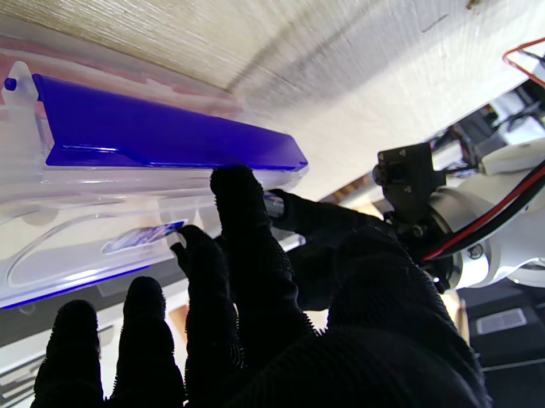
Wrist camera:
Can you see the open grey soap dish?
no
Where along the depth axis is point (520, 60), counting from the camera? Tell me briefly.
The camera sees point (520, 60) at a depth of 532mm.
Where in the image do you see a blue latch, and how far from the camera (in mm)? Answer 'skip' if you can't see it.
(161, 133), 111mm
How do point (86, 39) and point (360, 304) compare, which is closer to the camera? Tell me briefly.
In the comparison between point (86, 39) and point (360, 304), the closer to the camera is point (360, 304).
